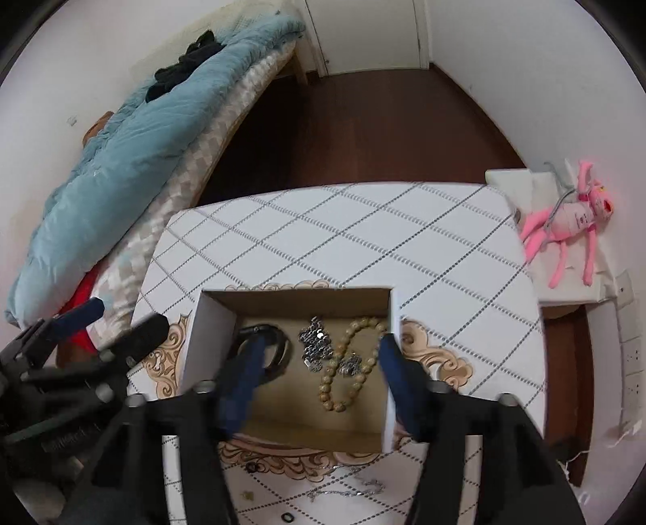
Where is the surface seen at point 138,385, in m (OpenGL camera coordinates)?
(-0.264, -0.160, -0.262)

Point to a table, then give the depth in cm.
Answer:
[363,242], 27.9 cm

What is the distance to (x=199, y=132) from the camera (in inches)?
19.81

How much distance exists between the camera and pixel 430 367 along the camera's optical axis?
8.04 inches

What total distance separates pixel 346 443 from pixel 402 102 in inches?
62.49

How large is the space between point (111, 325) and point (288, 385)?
35.0cm

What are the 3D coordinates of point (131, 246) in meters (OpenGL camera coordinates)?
(-0.364, 0.054, -0.376)

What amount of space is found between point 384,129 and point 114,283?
123.7cm

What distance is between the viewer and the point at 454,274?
0.24 metres

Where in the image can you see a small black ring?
(252, 467)

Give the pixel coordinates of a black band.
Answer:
(279, 347)

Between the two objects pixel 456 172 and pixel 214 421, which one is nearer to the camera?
pixel 214 421

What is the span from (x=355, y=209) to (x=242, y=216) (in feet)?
0.54

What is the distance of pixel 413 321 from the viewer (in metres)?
0.23

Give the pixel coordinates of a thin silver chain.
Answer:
(358,493)

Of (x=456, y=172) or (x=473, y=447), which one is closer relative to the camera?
(x=473, y=447)

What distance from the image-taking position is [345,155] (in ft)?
3.34

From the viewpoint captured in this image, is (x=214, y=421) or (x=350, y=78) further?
(x=350, y=78)

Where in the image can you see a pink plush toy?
(573, 218)

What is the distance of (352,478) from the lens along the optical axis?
0.17m

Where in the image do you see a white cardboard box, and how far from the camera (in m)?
(210,335), 0.223 m

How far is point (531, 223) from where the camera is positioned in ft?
1.49

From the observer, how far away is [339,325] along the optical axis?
239 millimetres
